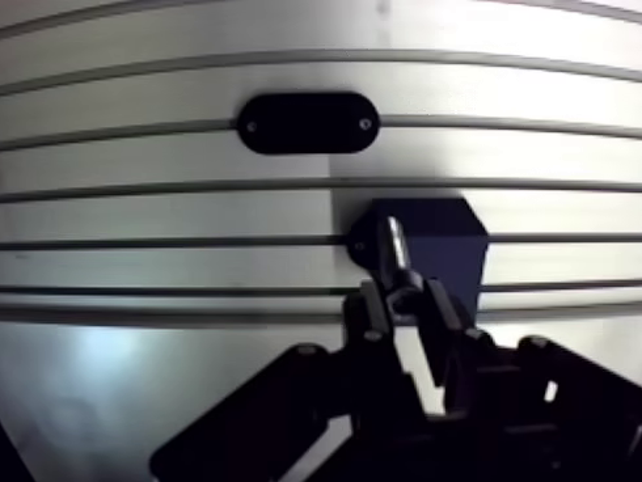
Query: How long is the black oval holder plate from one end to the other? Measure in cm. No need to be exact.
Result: 10 cm
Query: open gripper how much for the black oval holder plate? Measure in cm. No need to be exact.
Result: 4 cm
